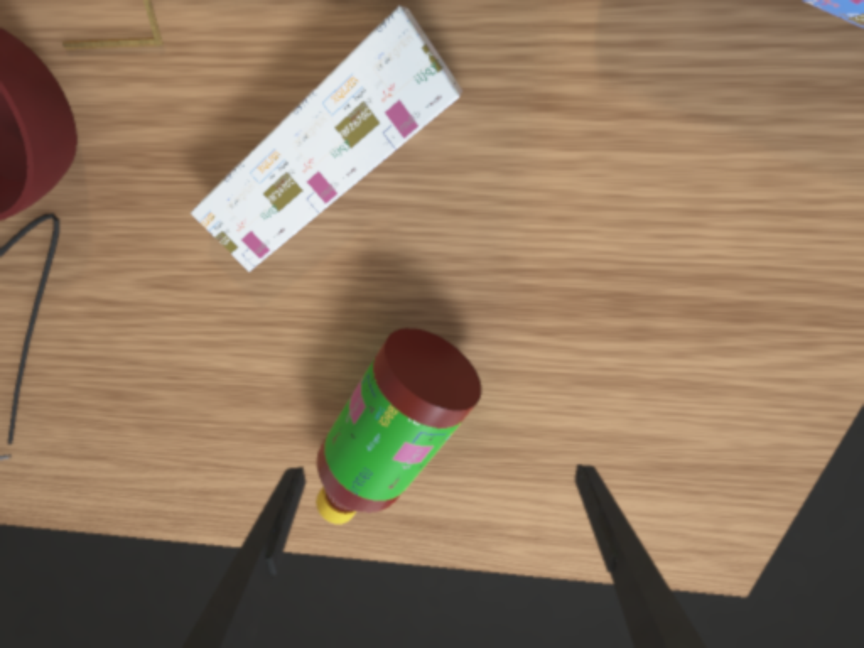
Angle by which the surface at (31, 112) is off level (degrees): 84 degrees
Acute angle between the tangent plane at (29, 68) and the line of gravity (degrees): 16 degrees
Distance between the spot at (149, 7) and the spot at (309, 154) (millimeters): 96 mm
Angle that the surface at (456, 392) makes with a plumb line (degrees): 0 degrees
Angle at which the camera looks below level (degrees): 58 degrees
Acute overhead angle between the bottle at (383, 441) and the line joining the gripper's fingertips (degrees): 60 degrees
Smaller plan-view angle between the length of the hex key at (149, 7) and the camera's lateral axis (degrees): 2 degrees
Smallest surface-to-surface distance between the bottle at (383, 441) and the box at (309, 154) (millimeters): 74 mm
